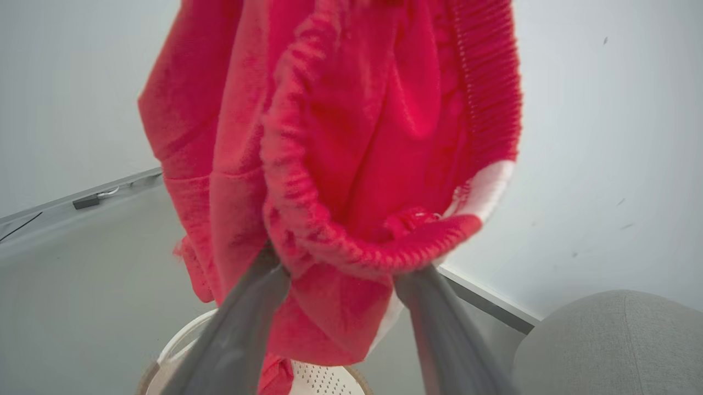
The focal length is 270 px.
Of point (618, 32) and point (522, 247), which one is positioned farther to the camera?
point (522, 247)

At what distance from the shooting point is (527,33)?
41.1 cm

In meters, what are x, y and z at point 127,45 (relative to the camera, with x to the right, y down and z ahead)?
(-0.540, -0.417, 0.603)

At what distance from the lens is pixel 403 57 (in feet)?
0.35

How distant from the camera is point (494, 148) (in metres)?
0.11

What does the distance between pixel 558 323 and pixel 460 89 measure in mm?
479

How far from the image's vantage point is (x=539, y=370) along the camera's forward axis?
0.39m

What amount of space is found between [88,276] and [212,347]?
2.688 feet

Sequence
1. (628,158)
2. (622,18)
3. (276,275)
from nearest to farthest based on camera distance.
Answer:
1. (276,275)
2. (622,18)
3. (628,158)

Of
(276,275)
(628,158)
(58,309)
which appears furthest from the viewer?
(58,309)

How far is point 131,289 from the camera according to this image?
1.972 feet

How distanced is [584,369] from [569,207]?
0.29m

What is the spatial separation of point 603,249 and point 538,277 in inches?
5.23

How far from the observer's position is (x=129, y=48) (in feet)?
2.00

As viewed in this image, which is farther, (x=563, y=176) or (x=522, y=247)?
(x=522, y=247)

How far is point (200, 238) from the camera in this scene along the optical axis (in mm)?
134

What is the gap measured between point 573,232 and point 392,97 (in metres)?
0.57

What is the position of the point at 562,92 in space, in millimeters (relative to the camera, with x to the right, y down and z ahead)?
(344, -207, 419)

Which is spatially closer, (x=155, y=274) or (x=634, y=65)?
(x=634, y=65)

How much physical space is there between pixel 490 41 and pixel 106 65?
86.1 cm

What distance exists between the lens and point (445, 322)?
6.9cm

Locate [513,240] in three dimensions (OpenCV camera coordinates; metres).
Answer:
(0.350, 0.048, 0.568)

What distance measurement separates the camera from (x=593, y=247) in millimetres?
486
